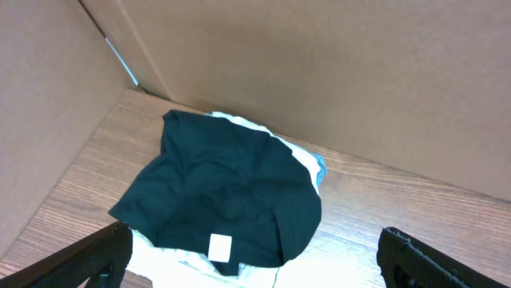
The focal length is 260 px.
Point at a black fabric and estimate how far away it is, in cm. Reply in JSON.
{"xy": [224, 185], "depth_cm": 37.9}
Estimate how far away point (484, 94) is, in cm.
29.7
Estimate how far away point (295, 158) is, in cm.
40.7
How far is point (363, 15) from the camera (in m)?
0.258
